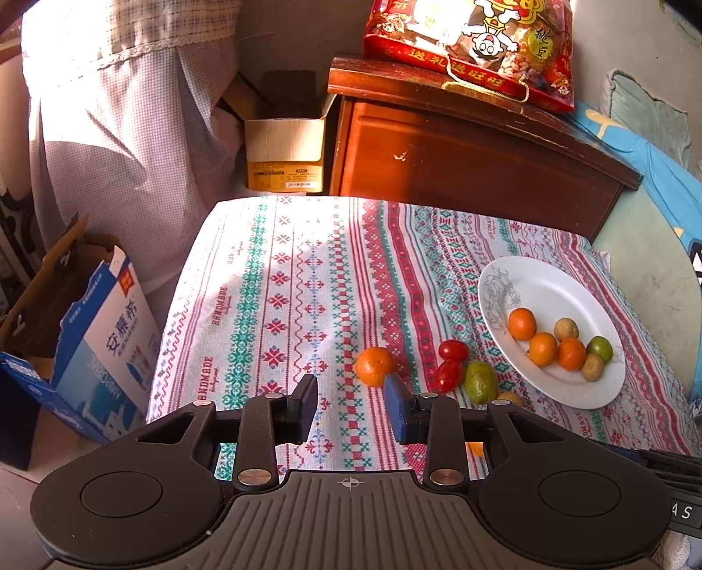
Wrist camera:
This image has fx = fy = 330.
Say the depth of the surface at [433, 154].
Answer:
14.1 inches.
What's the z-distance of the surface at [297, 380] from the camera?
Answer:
9.0 inches.
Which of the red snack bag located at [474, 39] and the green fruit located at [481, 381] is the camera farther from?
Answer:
The red snack bag.
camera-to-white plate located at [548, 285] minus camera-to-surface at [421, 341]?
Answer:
3.0 inches.
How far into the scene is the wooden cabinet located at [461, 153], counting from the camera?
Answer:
14.0 inches.
